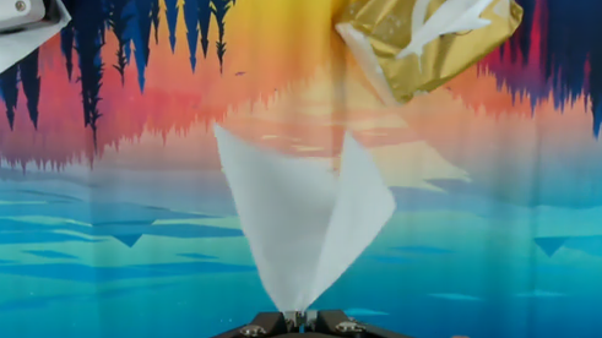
Distance of the spot at (554, 76) from the lens?
1: 39.5 inches 2: 20.3 inches
Answer: 2: 20.3 inches
I want to know how far the spot at (392, 74) is from the camera.
1: 30.3 inches 2: 17.7 inches 3: 51.8 inches 4: 88.4 inches
Answer: 2: 17.7 inches
Say the depth of the spot at (491, 85).
1: 41.8 inches 2: 20.2 inches
Answer: 2: 20.2 inches
Let me know the depth of the spot at (64, 36).
1: 30.5 inches 2: 6.9 inches 3: 11.4 inches 4: 18.6 inches
Answer: 4: 18.6 inches
Looking at this photo, what's the depth of the spot at (53, 261)?
1: 39.0 inches 2: 77.1 inches 3: 10.0 inches 4: 19.7 inches
Answer: 4: 19.7 inches
Can you tell how far the spot at (493, 6) is from the camera?
1: 17.4 inches 2: 34.5 inches 3: 68.2 inches
Answer: 1: 17.4 inches
What depth does the camera see the spot at (427, 301) at?
1: 31.5 inches 2: 47.0 inches 3: 14.2 inches 4: 21.2 inches
Answer: 4: 21.2 inches
